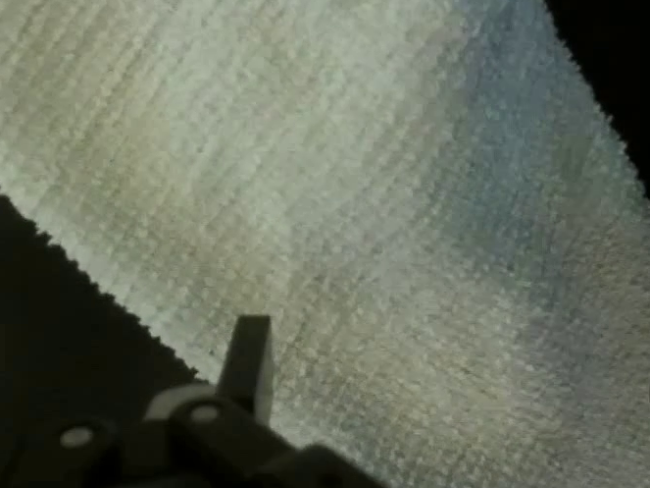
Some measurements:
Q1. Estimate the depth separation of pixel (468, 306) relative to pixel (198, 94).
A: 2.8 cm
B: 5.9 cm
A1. A

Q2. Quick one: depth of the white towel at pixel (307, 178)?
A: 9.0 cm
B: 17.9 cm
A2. B

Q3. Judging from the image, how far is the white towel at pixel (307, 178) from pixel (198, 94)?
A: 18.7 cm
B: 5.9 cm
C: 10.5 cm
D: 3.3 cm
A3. D

